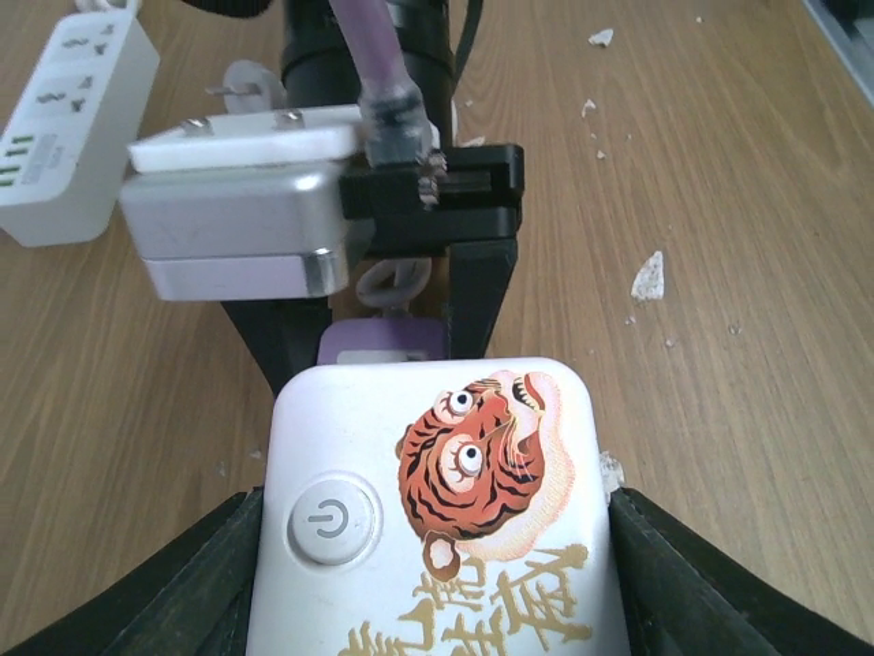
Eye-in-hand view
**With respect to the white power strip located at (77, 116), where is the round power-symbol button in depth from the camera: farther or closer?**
Closer.

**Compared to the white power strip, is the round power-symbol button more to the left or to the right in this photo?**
Right.

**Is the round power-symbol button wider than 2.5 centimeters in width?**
No.

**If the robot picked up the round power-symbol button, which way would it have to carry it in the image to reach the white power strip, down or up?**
Up.

